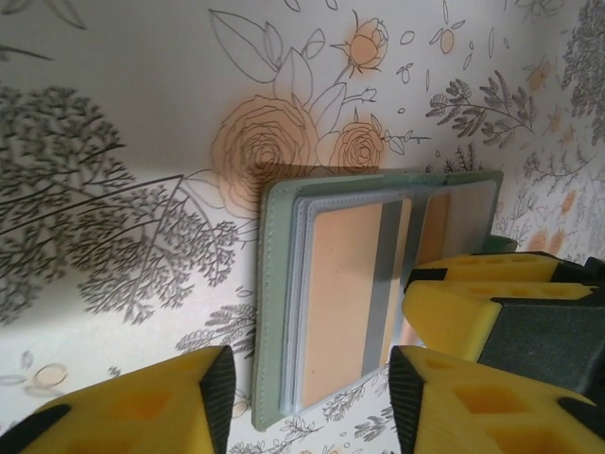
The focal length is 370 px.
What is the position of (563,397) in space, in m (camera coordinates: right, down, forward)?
(0.045, 0.030, 0.064)

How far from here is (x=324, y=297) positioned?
14.4cm

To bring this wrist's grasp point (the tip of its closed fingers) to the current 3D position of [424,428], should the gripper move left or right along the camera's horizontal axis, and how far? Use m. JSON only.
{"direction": "right", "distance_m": 0.021}

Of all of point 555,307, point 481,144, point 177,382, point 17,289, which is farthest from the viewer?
point 481,144

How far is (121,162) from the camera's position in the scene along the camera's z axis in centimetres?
9.8

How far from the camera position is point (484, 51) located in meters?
0.17

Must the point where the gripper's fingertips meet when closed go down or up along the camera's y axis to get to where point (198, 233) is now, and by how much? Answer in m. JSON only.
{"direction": "up", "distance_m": 0.033}

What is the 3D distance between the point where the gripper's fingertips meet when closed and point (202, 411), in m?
0.03

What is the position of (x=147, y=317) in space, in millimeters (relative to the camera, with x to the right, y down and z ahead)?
(-50, 28, 116)

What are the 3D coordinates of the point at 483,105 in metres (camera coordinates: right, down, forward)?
(0.091, -0.063, 0.187)

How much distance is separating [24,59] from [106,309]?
0.07m

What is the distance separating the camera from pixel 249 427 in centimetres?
15.9

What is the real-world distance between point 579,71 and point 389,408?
0.822ft

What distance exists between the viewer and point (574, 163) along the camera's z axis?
28.3cm

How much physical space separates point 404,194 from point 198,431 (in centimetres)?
11.9

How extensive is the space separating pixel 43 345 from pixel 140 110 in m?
0.07

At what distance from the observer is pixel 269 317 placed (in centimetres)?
13.6

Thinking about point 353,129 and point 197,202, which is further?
point 353,129

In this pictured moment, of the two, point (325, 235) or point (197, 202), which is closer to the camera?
point (197, 202)

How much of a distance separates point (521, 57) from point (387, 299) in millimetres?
148

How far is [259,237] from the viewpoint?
126 millimetres

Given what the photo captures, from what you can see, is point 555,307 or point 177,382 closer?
point 177,382

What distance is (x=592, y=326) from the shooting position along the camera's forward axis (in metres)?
0.11

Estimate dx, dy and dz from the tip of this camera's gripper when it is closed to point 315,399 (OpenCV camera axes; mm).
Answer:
(2, 40, 65)

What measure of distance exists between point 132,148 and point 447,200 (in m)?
0.13

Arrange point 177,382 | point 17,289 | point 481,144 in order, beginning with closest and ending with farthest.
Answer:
point 177,382, point 17,289, point 481,144

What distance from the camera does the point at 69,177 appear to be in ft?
0.30
